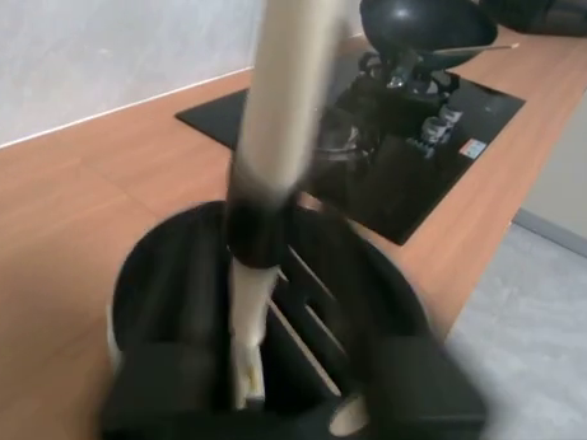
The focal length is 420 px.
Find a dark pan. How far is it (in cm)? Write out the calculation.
Pixel: (427, 26)
Opposite edges: (366, 35), (495, 35)
Size in pixels = 495 - 366 = 129 px
Real size ≈ 25.9 cm
Depth = focal length × real size / size in pixels = 420 × 25.9 / 129 = 84.3 cm
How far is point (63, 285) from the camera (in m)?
0.423
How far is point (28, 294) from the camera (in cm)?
40.9
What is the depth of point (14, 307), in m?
0.395
